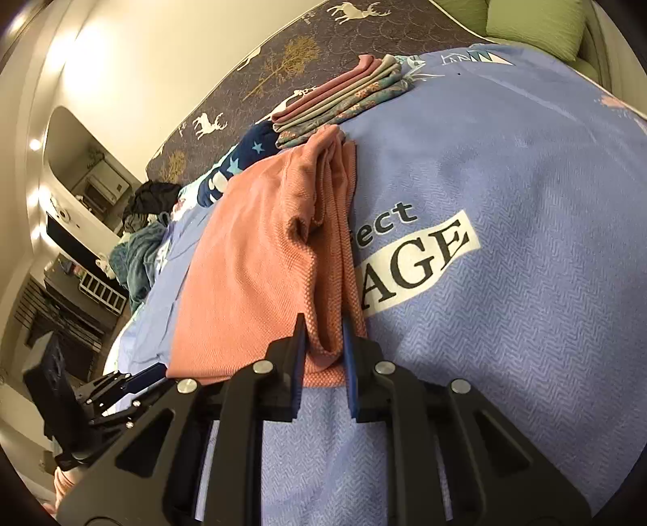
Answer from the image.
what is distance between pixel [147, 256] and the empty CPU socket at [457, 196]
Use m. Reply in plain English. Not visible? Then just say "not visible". not visible
